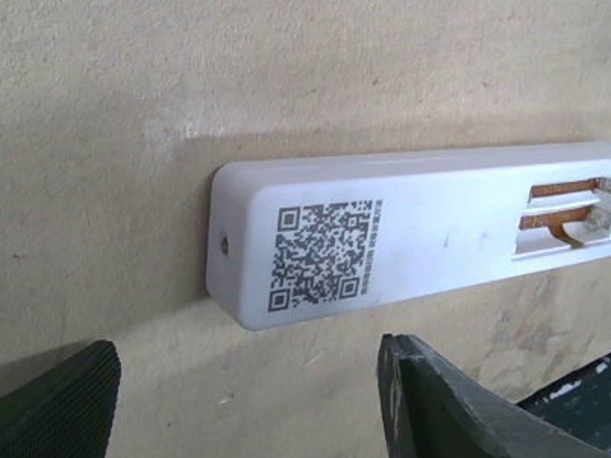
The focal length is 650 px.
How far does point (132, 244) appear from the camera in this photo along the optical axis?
14.6cm

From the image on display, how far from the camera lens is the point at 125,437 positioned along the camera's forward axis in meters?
0.164

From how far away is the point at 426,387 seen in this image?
4.81 inches

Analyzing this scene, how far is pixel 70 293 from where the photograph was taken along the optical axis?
14.2 cm

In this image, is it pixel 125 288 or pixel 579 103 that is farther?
pixel 579 103

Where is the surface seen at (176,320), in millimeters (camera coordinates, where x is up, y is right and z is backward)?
(-23, -32, -160)

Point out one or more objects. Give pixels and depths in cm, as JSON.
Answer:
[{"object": "QR code", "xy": [326, 254], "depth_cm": 15.0}, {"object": "remote control", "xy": [428, 229], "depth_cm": 16.5}, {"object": "table", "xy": [18, 20], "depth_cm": 11.8}]

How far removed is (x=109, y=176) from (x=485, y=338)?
0.501ft

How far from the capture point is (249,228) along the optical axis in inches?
5.41

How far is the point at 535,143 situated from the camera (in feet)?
0.687

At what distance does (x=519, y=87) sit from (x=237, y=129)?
94 millimetres

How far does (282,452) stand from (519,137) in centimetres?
12.2

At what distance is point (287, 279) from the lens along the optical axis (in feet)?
0.483

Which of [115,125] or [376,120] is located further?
[376,120]

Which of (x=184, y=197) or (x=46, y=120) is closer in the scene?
(x=46, y=120)

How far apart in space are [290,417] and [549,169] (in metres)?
0.104

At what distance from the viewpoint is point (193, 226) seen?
0.153m

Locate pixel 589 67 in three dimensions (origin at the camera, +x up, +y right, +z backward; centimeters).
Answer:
(5.2, 9.1, -21.0)
